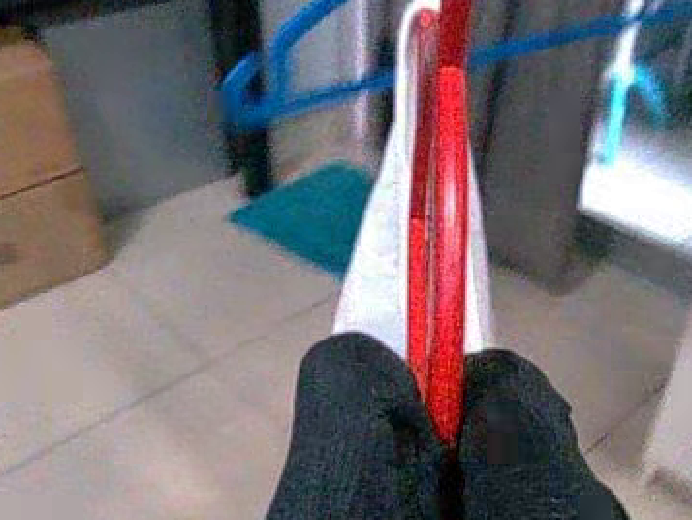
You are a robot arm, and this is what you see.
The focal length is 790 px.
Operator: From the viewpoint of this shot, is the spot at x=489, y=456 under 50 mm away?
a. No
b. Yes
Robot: a
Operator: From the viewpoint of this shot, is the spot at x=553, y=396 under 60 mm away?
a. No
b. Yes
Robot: a
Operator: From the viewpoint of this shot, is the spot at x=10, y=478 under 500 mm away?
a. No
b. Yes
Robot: a
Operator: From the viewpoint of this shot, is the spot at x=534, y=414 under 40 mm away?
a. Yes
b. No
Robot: b
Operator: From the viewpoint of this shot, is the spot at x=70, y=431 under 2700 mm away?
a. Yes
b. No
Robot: a
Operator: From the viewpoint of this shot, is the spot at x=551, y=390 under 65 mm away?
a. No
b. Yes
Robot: a
